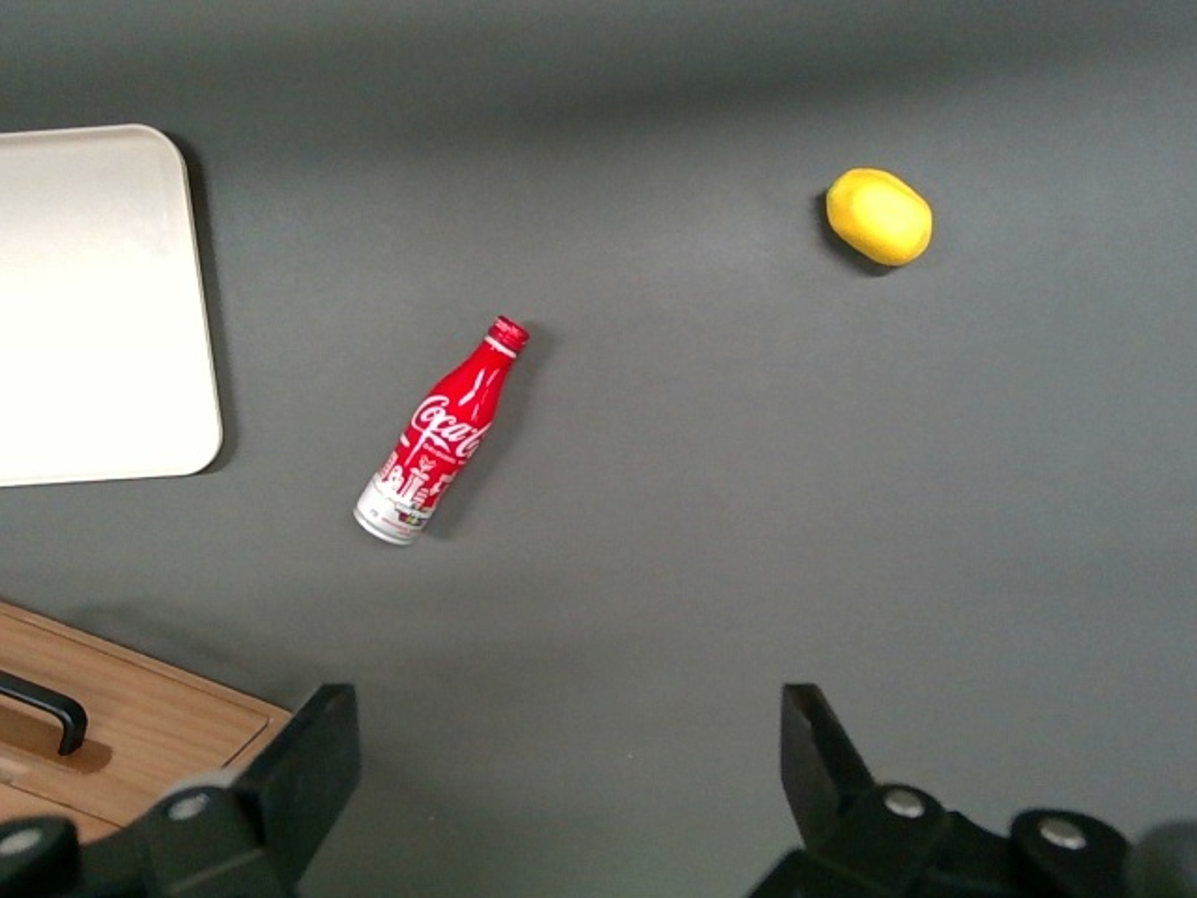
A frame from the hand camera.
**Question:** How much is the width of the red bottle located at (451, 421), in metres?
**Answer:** I'd estimate 0.052 metres.

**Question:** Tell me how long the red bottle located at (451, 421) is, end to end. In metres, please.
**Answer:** 0.196 metres, roughly.

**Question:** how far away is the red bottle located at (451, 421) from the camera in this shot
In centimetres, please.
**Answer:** The red bottle located at (451, 421) sits about 53.3 centimetres away.

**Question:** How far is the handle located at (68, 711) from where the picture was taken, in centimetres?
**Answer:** 47.7 centimetres.

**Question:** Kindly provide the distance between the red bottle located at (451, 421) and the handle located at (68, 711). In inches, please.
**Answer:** Estimated: 12.6 inches.

